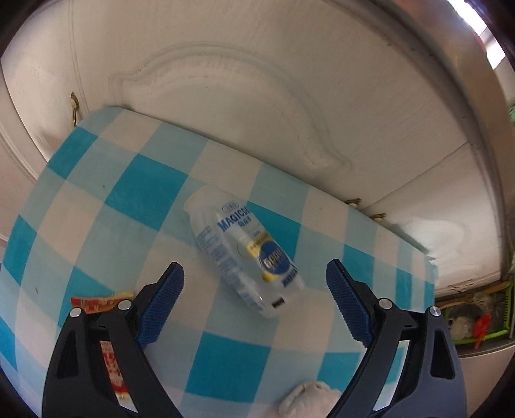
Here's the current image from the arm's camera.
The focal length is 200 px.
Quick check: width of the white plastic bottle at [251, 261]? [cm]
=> 3.8 cm, roughly.
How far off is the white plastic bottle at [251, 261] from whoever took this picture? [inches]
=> It's about 4.4 in away.
